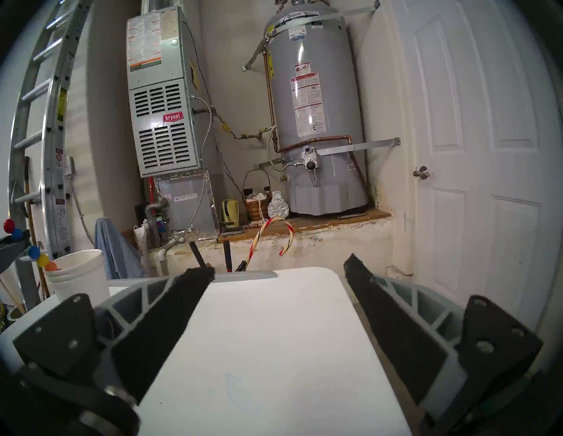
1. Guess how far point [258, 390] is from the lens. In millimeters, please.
188 mm.
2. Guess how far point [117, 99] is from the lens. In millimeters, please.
1344 mm.
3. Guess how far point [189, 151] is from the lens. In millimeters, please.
1171 mm.
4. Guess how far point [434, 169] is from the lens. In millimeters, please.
985 mm.
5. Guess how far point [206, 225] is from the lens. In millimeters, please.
1425 mm.
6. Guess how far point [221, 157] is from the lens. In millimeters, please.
1867 mm.
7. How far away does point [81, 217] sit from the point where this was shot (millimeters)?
1140 mm.
